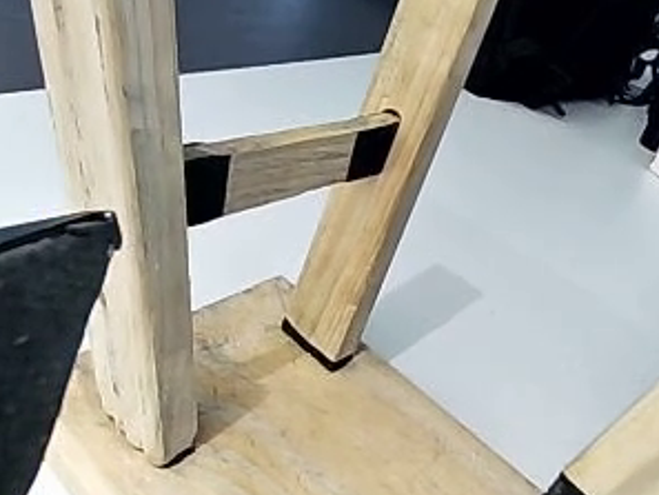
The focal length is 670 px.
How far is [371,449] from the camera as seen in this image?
294mm

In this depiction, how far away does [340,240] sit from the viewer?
12.26 inches

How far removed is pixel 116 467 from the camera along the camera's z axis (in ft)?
0.871

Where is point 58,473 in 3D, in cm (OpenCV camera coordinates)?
(-9.8, 8.3, 27.1)

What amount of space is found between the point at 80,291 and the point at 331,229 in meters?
0.221

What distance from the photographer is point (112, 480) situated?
262 mm

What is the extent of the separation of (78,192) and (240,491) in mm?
126

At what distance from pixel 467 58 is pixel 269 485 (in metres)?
0.182

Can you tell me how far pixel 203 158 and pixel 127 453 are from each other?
12.0 centimetres

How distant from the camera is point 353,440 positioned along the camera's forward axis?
296 millimetres

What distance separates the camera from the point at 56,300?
91 millimetres

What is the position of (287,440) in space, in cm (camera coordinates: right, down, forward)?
(-1.6, 7.9, 28.8)

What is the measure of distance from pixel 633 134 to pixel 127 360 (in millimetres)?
818

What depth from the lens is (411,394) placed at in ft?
1.073

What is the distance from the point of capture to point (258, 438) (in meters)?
0.286

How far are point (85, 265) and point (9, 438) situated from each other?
2.4cm

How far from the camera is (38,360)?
87 millimetres

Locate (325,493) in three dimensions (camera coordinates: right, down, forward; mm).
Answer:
(-1, 96, 273)
